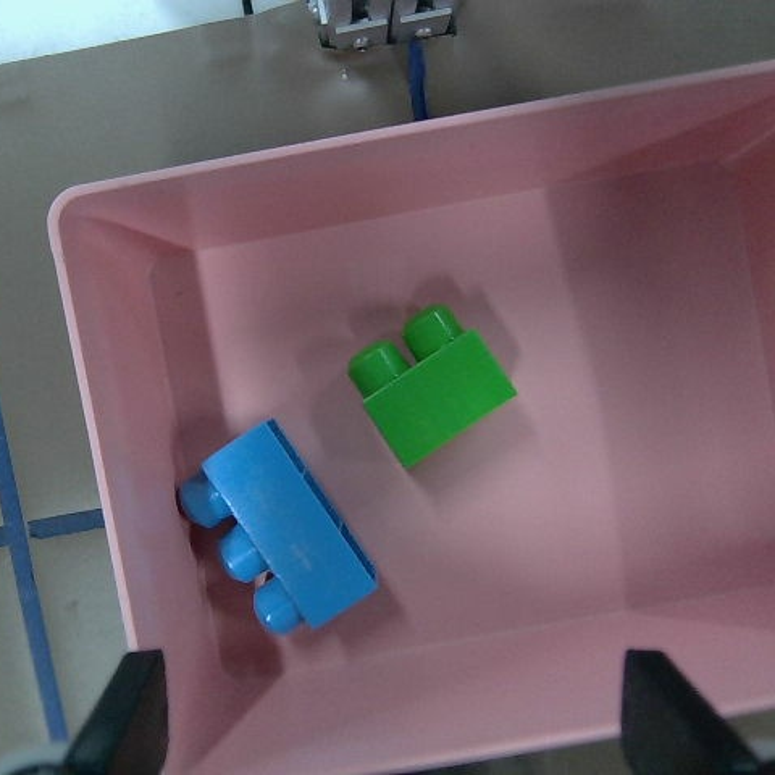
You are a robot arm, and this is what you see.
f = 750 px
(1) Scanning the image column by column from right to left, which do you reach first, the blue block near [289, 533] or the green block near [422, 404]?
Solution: the green block
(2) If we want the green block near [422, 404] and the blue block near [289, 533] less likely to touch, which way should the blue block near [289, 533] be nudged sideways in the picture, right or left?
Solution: left
